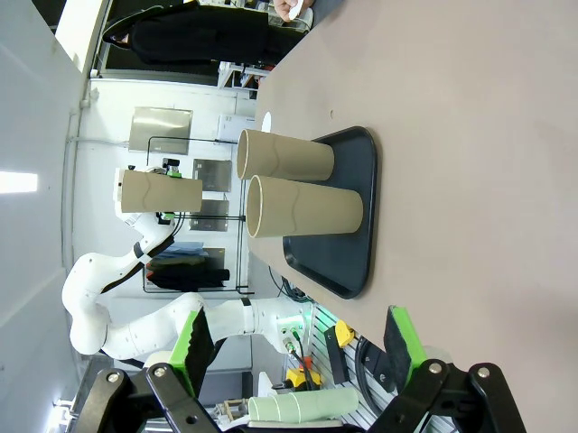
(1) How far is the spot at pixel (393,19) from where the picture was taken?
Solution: About 0.396 metres.
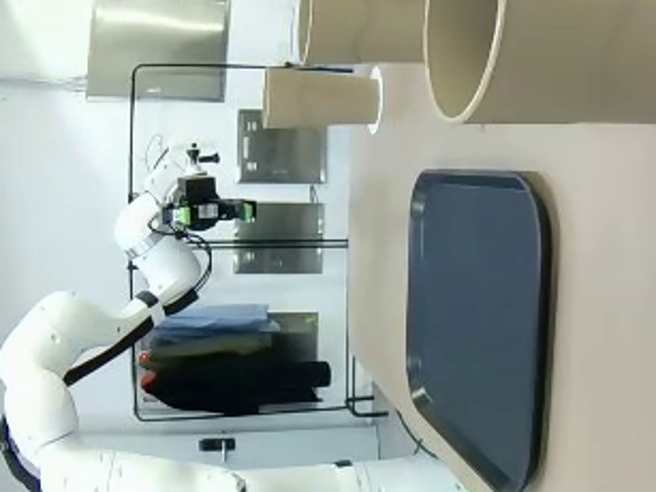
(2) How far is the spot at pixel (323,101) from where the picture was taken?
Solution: About 1.052 metres.
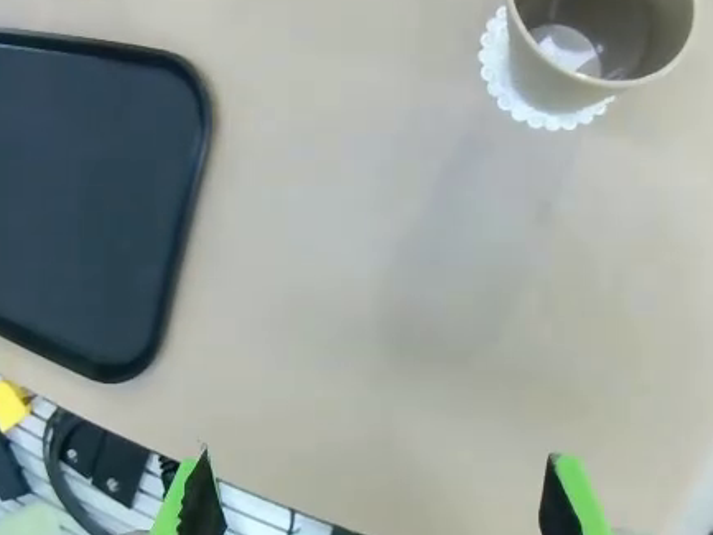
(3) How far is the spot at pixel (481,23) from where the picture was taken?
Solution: About 0.383 metres.
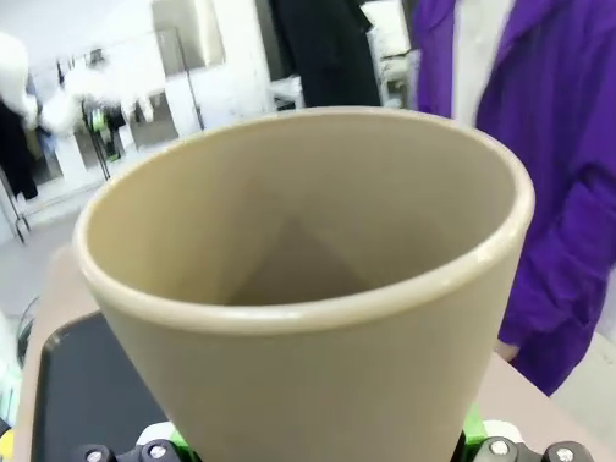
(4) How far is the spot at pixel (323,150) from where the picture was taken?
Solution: About 0.111 metres.
